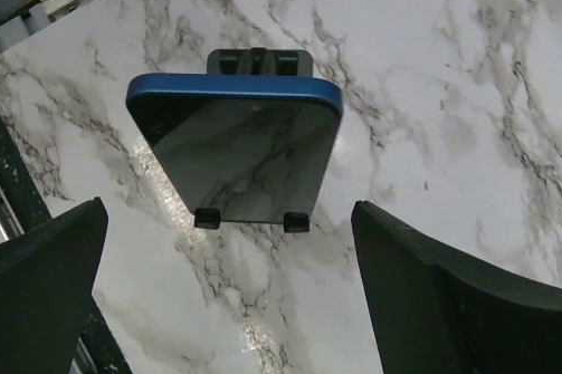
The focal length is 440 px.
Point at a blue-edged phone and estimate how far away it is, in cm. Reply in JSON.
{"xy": [241, 142], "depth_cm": 16.3}
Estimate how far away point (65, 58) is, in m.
0.306
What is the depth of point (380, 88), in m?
0.289
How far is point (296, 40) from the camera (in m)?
0.293
